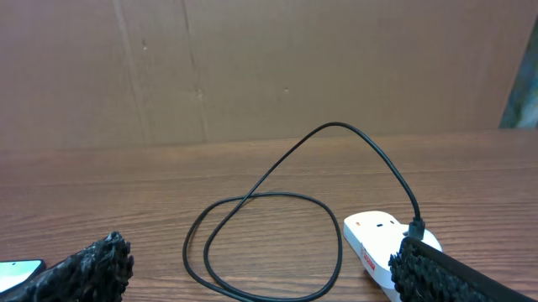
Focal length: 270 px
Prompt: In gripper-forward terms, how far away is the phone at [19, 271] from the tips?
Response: 0.157 meters.

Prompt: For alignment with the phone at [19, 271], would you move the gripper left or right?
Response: Left.

